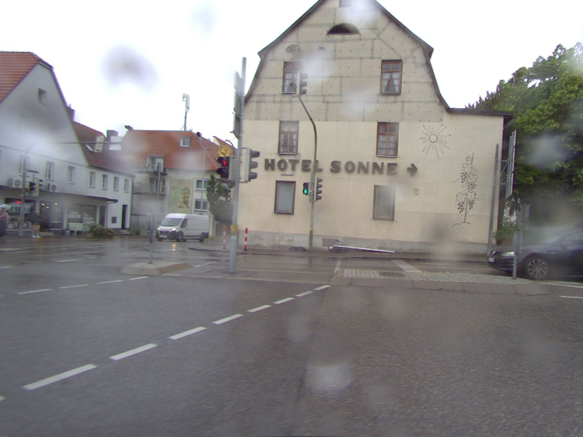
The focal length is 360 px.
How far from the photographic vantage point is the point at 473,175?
16828mm

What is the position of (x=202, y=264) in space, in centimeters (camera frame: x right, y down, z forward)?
(-260, 129, 1062)

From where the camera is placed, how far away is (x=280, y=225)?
18.7 meters

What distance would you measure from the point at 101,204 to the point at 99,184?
1812 mm

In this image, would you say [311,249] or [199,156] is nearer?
[311,249]

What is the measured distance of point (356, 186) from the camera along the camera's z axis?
17.9 metres

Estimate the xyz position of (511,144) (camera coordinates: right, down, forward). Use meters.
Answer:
(11.35, -3.69, 18.16)

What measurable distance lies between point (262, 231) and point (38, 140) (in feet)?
62.7

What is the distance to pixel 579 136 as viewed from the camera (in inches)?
671

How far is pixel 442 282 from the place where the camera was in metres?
7.40

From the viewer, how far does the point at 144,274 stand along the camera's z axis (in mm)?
8452

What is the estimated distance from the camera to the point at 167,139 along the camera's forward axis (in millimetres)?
51091

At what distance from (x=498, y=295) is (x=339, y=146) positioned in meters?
12.5

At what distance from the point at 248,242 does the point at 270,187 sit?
9.93 ft

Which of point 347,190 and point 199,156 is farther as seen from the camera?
point 199,156

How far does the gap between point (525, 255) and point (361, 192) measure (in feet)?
29.9

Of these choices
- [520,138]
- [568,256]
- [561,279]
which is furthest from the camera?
[520,138]

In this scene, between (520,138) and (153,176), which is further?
(153,176)

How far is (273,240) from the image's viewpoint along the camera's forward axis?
18.7 meters

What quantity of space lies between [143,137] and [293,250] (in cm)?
4206

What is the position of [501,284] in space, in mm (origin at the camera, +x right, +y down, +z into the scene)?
(4285, 1292, 7186)

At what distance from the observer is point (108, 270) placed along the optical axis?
8.83 m

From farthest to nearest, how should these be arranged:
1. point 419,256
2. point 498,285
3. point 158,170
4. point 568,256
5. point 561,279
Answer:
point 158,170
point 419,256
point 568,256
point 561,279
point 498,285
